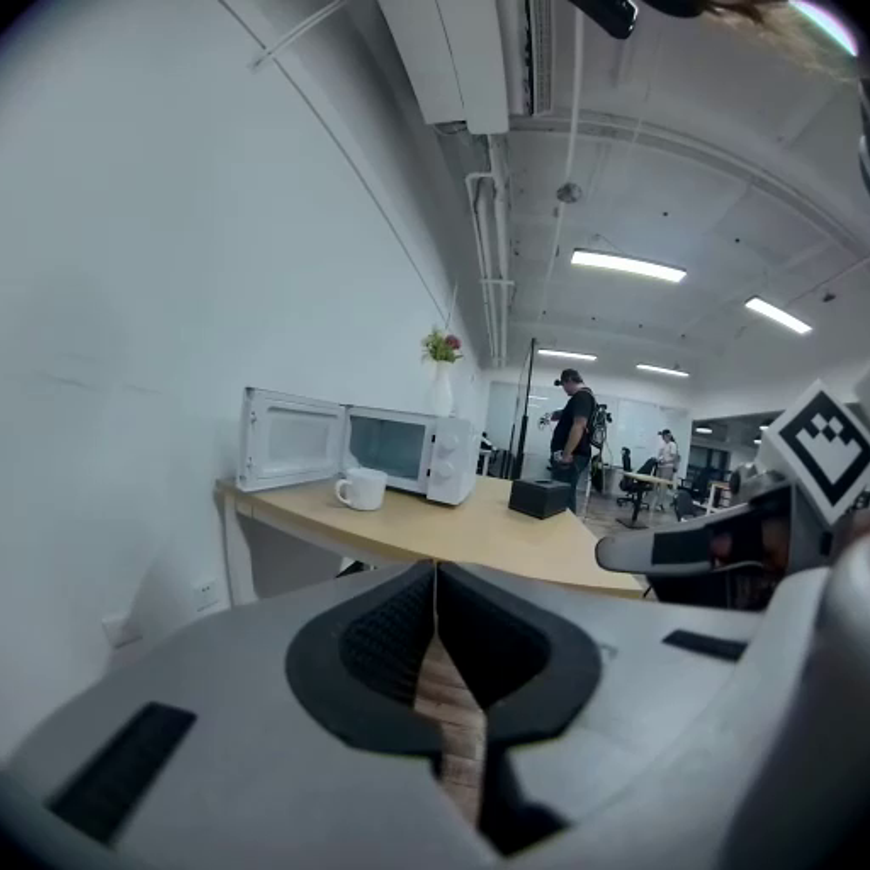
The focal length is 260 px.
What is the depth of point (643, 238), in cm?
217.3
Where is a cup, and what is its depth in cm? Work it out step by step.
Location: (362, 491)
Edge pixels: (335, 489), (384, 489)
Size in pixels = 384 - 335 = 49 px
True size ≈ 11.8 cm
Distance = focal length · true size / size in pixels = 260 · 11.8 / 49 = 62.6 cm
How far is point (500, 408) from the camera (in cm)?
524.3
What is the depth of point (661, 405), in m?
4.459
